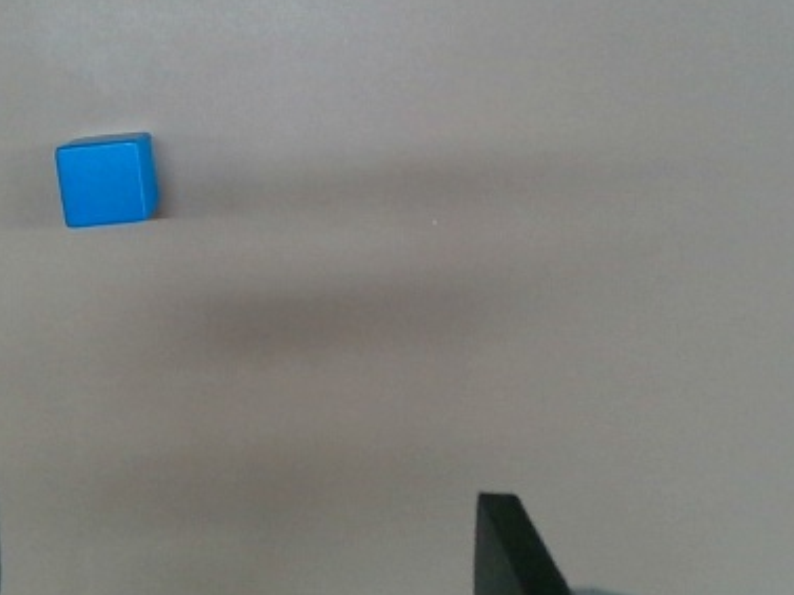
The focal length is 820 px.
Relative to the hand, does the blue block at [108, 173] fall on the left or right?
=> Left, as far as I can tell.
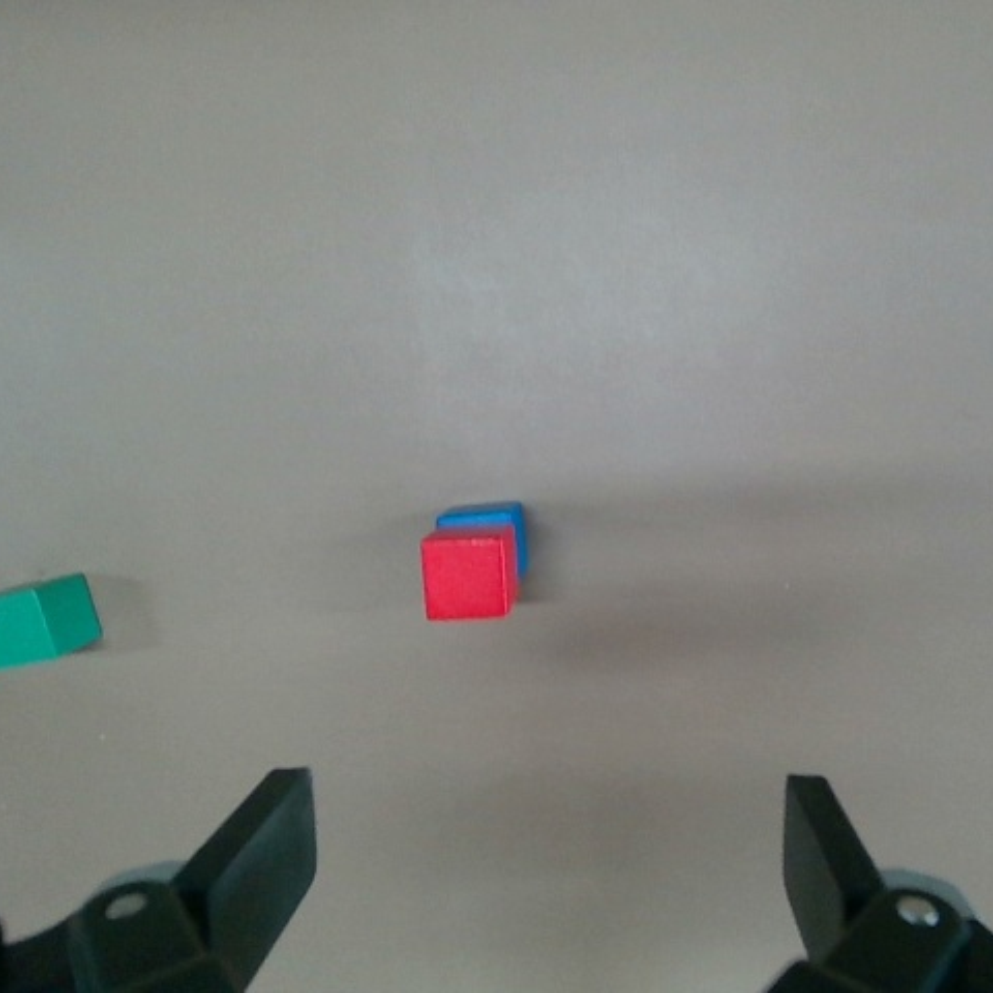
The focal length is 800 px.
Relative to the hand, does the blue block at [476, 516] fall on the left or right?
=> Left, as far as I can tell.
